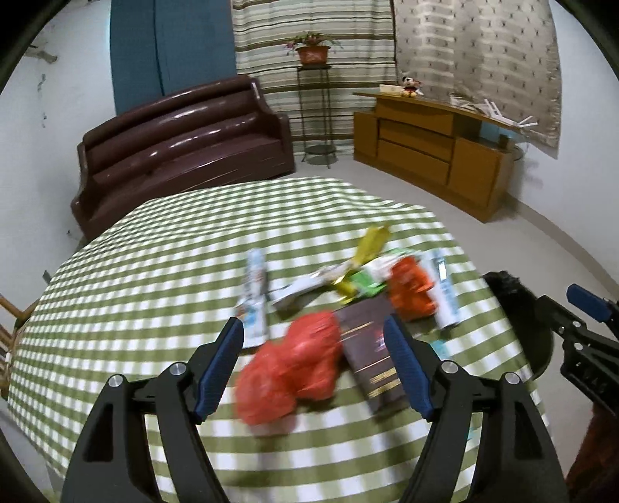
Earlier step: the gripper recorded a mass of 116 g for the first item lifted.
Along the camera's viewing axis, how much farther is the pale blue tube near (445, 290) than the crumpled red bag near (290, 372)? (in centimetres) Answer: 5.5
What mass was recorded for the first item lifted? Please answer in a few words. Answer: 116 g
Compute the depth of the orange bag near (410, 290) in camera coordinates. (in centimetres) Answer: 16.2
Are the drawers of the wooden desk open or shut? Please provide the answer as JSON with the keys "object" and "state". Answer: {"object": "desk drawers", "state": "shut"}
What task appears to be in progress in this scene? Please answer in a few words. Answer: Handling or sorting tabletop items
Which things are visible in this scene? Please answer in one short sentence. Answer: The scene contains a sofa, a wooden desk, a potted plant on a stand, curtains, and a cloth-covered table holding bags, packets and a box.
